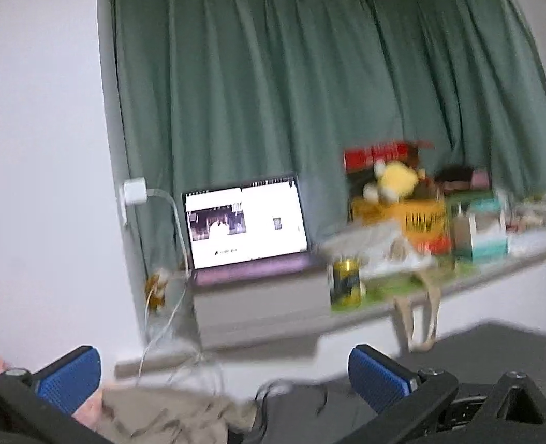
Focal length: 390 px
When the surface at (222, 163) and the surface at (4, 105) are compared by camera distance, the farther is the surface at (222, 163).
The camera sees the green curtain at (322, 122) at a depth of 1.6 meters.
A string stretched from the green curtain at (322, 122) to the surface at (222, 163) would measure 0.5 meters.
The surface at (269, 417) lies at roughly 0.7 meters from the camera.
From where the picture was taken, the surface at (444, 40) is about 1.7 meters away.
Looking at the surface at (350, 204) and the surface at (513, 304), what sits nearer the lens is the surface at (513, 304).
